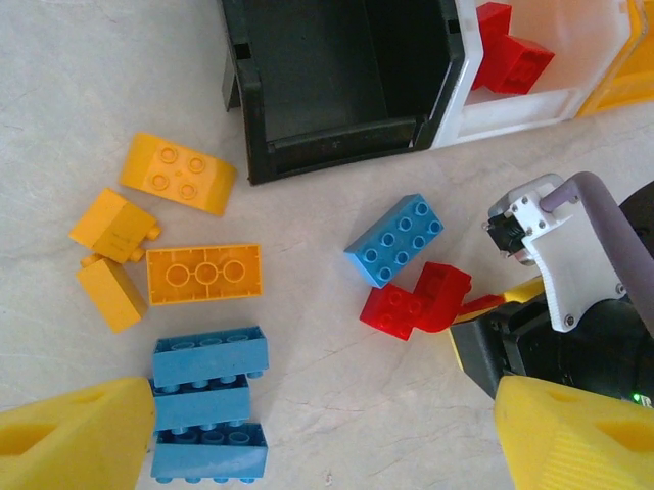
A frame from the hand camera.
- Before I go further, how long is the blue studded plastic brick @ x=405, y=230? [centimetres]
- 6.4 cm
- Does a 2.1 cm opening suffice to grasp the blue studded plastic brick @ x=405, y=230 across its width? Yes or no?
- no
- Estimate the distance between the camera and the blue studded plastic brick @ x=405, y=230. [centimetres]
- 26.6 cm
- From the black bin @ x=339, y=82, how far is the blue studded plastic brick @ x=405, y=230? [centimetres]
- 10.9 cm
